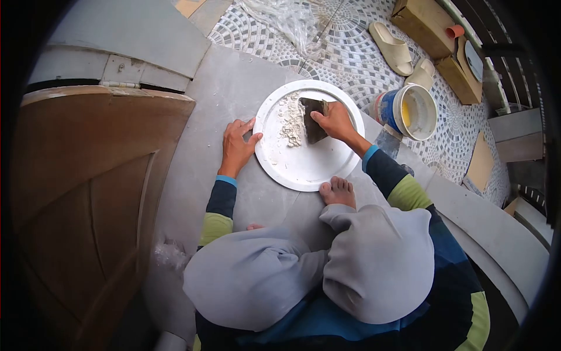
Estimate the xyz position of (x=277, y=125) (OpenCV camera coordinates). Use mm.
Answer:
(-17, -149, 443)

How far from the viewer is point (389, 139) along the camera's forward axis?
467 millimetres

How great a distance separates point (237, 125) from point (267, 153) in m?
0.109

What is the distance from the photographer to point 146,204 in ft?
1.394

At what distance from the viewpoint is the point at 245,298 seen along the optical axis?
0.163m

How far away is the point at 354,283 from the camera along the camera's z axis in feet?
0.448

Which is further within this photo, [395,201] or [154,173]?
[154,173]

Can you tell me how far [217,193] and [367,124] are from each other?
1.441 feet

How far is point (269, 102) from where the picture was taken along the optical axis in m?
0.411

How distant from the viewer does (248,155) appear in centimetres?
40.9

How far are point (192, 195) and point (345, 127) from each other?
18.66 inches

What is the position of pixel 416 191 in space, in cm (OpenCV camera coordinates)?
(25.0, 1.4, 27.0)

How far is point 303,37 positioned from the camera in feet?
1.504

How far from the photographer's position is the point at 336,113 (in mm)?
354

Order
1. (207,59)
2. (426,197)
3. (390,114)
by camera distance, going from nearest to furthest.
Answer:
(426,197)
(207,59)
(390,114)

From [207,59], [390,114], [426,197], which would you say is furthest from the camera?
[390,114]

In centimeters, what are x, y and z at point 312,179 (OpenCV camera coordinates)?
(7.9, -1.2, 50.0)

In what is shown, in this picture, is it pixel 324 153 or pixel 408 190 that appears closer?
pixel 408 190

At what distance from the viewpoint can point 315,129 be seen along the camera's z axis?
0.420m

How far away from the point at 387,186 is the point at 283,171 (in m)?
0.272

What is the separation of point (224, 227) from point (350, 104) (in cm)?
43.0

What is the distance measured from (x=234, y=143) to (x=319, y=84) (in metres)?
0.255

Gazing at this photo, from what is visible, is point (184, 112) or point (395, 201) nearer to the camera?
point (395, 201)
